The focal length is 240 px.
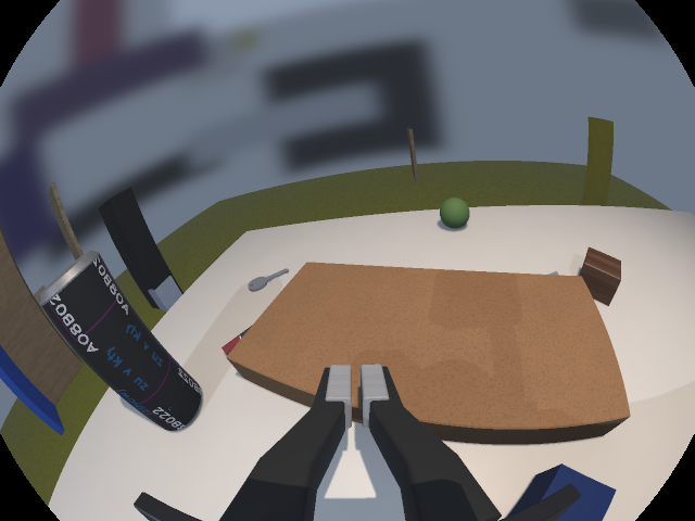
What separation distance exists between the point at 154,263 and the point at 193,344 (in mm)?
1909

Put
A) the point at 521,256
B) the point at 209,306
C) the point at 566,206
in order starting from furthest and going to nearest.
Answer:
the point at 566,206 > the point at 209,306 > the point at 521,256

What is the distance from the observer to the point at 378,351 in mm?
130

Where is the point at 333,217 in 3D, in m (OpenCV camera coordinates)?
(-0.142, -0.449, 2.501)

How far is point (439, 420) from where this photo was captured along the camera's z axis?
87mm

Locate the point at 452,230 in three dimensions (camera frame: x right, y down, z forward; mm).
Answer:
(134, -38, 287)

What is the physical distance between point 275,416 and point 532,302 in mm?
187

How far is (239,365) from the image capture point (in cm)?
14.0

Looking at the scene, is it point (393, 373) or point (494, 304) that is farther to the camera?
point (494, 304)

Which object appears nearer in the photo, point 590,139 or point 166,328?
point 166,328

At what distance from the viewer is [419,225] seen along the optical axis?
0.317 meters

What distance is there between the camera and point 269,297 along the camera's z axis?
244 mm

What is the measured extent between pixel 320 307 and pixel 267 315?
0.043 meters

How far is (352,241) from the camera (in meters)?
0.315

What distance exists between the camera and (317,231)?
366 millimetres

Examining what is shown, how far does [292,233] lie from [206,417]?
0.296 metres

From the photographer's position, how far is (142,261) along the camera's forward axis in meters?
1.393
